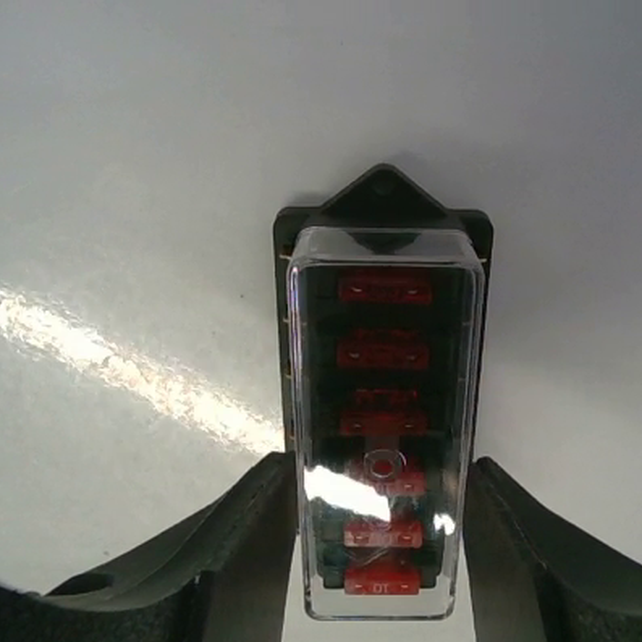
The fuse box located at (382,372), left or right of the fingertips, and how much?
Answer: 0.3 centimetres to the right.
How far does the hand have to reach forward to get level with the fuse box located at (382,372)?
Answer: 1.0 centimetres.
